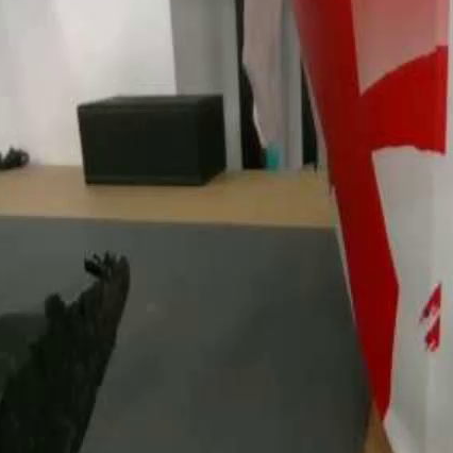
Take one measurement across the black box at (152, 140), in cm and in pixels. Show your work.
Real span ≈ 22.6 cm
Endpoints: (80, 140), (224, 140)
Span in pixels = 224 - 80 = 144 px
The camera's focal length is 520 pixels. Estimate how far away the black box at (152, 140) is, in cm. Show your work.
Depth = focal length * real span / span in pixels = 520 * 22.6 / 144 = 81.6 cm
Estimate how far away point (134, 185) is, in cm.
81.7
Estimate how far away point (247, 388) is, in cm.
37.4
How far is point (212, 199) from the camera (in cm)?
75.0
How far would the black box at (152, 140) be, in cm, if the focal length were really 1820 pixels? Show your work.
Depth = focal length * real span / span in pixels = 1820 * 22.6 / 144 = 285.6 cm
